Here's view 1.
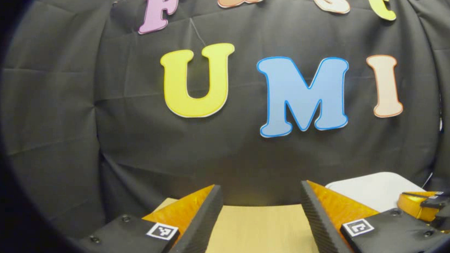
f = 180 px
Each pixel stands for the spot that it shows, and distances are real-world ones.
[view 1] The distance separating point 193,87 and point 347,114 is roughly 71.1 centimetres.
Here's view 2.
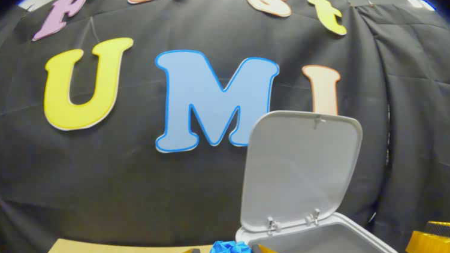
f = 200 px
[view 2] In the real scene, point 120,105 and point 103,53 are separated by 22.2 centimetres, point to point.
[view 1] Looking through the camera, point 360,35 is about 56.6 centimetres away.
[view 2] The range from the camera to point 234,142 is 58.4 centimetres.
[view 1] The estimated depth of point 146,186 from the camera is 85.1 centimetres.
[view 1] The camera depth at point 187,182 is 77.4 centimetres.
